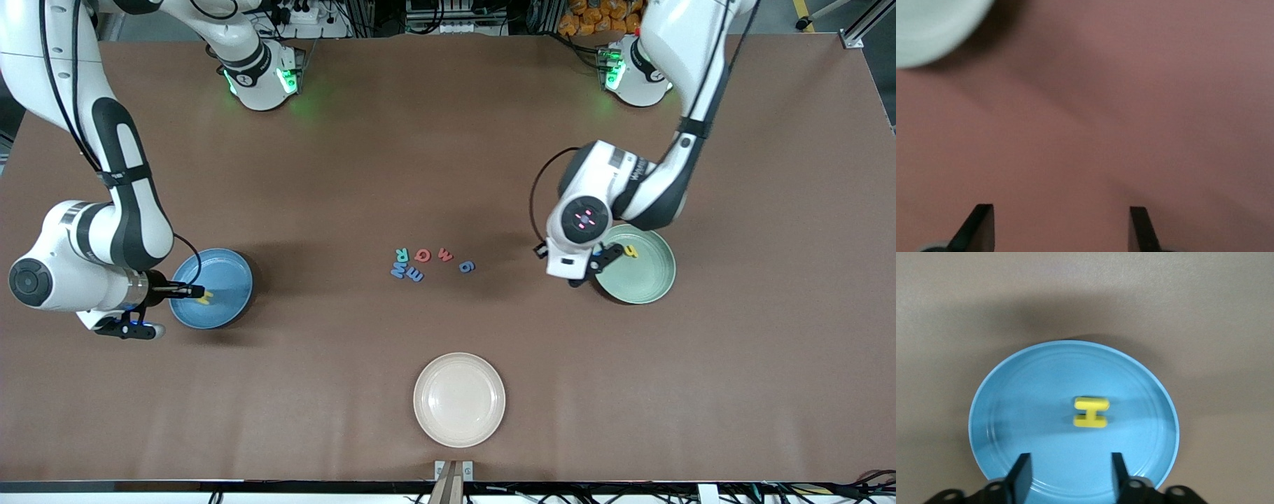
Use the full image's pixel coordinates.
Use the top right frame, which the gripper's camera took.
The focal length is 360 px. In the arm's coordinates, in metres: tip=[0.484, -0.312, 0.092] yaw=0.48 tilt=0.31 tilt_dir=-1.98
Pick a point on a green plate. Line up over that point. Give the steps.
Green plate: at (958, 7)
Spot straight below the gripper: (1103, 146)
Offset right in the picture ≈ -0.095 m
Offset up in the picture ≈ 0.097 m
Picture right, in the arm's axes = (cos(yaw), sin(yaw)) = (cos(0.48), sin(0.48)) = (0.887, 0.462)
Picture up, in the arm's axes = (-sin(yaw), cos(yaw)) = (-0.462, 0.887)
Move = offset right × picture right + offset up × picture up = -0.095 × (0.887, 0.462) + 0.097 × (-0.462, 0.887) = (-0.129, 0.042) m
Target = tip + move = (0.484, -0.312) + (-0.129, 0.042) = (0.355, -0.270) m
Distance to move = √((-0.129)² + 0.042²) = 0.136 m
Already lined up (within 0.02 m)? 0.136 ≥ 0.02, so no
